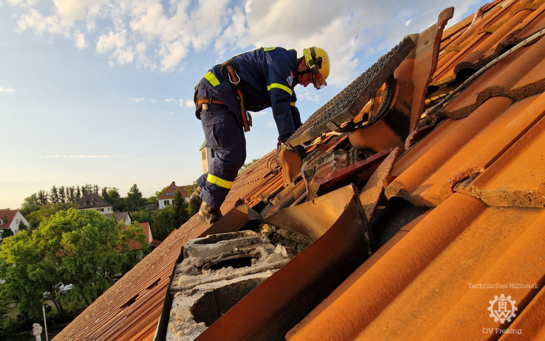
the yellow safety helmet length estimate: 0.3 meters
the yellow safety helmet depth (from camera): 2.4 meters
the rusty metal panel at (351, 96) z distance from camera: 1.6 meters
